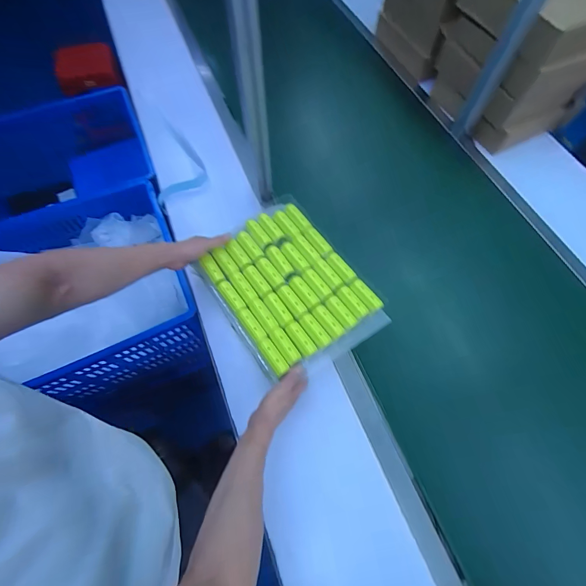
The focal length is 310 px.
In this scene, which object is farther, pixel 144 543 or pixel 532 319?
pixel 532 319

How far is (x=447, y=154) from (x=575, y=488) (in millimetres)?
1131

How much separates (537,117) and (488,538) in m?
1.135

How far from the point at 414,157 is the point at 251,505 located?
1423 mm

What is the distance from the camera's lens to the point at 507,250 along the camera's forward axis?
36.99 inches

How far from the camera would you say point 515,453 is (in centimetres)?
83.1

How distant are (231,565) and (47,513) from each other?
0.219m

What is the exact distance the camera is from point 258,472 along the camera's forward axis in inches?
18.04

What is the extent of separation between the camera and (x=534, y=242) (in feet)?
2.931

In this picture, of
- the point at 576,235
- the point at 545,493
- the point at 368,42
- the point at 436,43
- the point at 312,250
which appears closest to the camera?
the point at 312,250

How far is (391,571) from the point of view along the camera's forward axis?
57.5cm

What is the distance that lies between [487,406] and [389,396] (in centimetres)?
27.6

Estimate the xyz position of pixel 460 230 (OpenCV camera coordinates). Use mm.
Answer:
(577, -214, 1070)

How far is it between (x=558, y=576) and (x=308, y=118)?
67.10 inches

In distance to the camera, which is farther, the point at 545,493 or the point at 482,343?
the point at 482,343

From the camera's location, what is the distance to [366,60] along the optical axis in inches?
49.17

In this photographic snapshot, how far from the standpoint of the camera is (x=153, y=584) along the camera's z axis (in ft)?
0.945

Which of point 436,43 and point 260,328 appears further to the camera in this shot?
point 436,43

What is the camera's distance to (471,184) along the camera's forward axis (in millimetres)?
1084

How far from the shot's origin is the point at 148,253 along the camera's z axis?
564 mm

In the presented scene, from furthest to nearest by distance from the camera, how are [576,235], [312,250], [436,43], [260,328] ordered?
[436,43]
[576,235]
[312,250]
[260,328]

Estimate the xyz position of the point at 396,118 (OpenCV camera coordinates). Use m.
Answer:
(0.459, -0.772, 1.377)

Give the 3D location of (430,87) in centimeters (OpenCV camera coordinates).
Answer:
(48.4, -72.5, 109.6)
